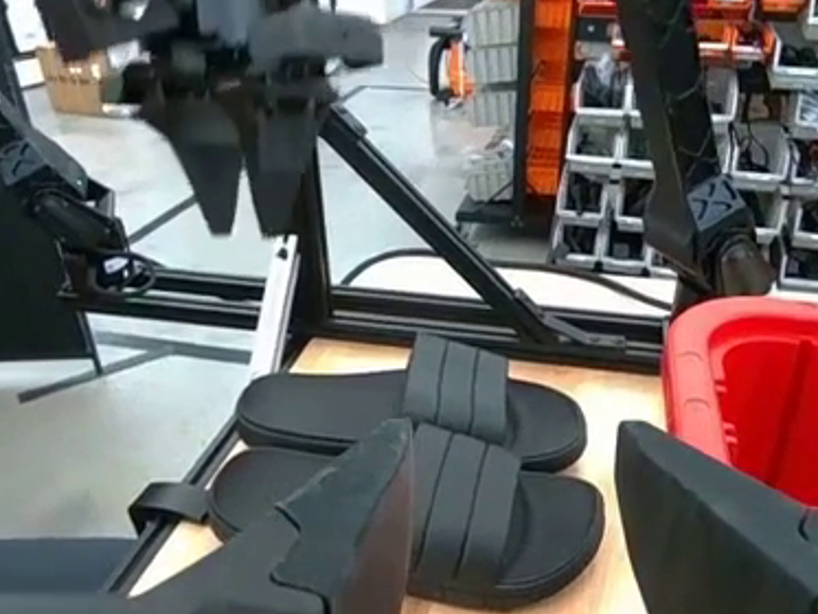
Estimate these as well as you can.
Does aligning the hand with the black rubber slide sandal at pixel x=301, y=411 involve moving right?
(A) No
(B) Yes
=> (A) No
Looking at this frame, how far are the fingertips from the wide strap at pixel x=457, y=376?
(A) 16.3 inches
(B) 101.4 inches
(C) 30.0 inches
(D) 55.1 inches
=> (A) 16.3 inches
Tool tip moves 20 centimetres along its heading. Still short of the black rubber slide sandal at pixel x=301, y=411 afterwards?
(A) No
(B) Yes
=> (B) Yes
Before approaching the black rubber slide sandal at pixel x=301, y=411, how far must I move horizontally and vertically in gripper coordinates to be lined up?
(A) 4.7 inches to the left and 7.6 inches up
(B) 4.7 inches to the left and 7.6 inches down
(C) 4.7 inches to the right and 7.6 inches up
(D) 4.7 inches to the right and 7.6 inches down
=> (B) 4.7 inches to the left and 7.6 inches down
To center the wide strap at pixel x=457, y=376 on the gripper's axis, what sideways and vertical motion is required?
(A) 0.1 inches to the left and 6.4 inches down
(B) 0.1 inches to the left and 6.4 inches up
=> (A) 0.1 inches to the left and 6.4 inches down
